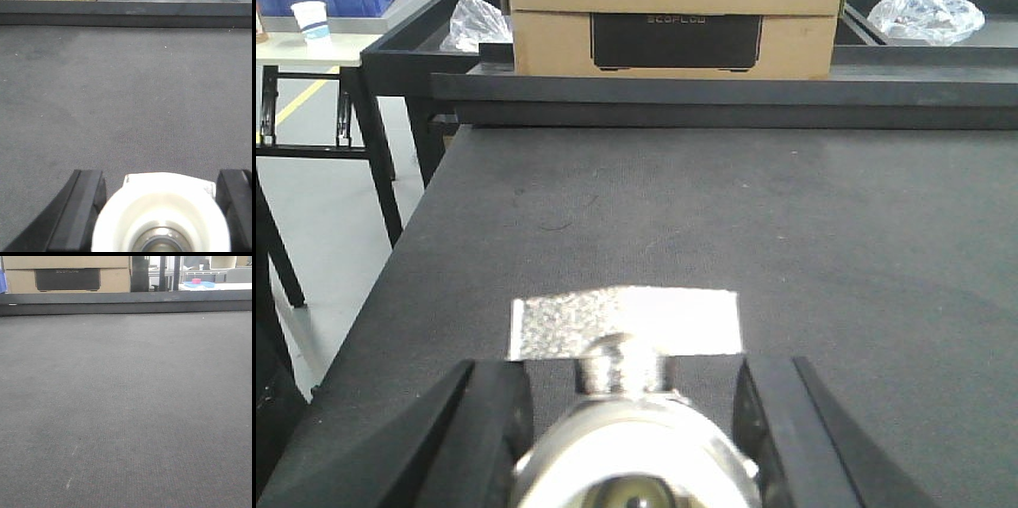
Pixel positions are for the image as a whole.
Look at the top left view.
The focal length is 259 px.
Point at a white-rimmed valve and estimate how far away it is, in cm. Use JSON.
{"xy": [160, 215], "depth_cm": 9.9}
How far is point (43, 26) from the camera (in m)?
0.830
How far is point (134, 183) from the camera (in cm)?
10.0
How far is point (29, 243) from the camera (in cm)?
6.9
